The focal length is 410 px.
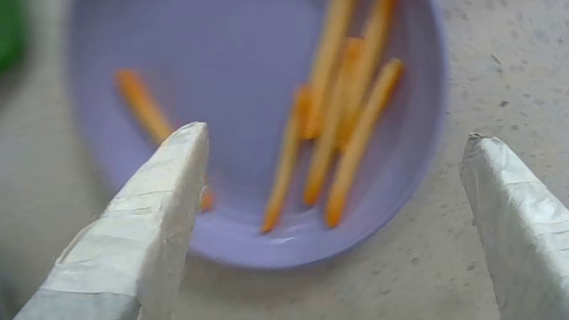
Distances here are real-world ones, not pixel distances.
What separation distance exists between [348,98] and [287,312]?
0.142 metres

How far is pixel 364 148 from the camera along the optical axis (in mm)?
217

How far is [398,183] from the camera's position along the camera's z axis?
0.210m

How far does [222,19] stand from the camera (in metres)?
0.220

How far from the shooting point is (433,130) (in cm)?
19.2

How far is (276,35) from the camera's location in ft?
0.711

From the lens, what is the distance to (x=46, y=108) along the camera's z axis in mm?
261

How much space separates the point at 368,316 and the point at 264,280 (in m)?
0.068

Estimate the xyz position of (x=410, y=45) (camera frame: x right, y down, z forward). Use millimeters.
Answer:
(61, -55, 193)

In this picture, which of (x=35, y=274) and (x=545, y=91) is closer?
(x=545, y=91)

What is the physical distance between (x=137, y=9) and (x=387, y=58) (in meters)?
0.135

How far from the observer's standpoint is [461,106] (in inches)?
7.93

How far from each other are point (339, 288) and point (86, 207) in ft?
0.581

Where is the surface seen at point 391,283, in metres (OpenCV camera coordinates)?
(0.064, 0.074, 0.239)

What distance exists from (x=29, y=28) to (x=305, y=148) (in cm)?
18.0

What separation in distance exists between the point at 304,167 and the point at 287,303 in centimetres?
9.2

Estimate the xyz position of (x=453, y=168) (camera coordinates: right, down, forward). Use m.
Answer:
(0.090, 0.004, 0.211)

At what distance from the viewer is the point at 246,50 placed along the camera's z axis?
0.223m

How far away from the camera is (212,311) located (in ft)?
0.888

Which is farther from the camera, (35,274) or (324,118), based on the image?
(35,274)
